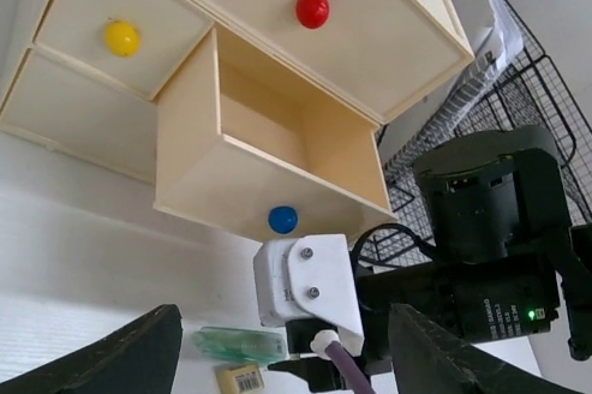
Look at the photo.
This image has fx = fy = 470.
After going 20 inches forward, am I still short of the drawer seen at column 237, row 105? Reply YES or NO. NO
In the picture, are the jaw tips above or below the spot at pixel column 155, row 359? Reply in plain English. The jaw tips appear above the spot at pixel column 155, row 359 in the picture.
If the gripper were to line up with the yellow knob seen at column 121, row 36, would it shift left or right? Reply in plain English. The answer is left.
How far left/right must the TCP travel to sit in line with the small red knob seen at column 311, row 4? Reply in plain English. 0.5 inches to the right.
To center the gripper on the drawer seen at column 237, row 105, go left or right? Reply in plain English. Left, I think.
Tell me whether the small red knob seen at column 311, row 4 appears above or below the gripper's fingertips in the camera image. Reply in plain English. The small red knob seen at column 311, row 4 appears above the gripper's fingertips in the camera image.
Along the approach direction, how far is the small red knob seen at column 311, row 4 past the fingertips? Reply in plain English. Close to 7.6 inches.
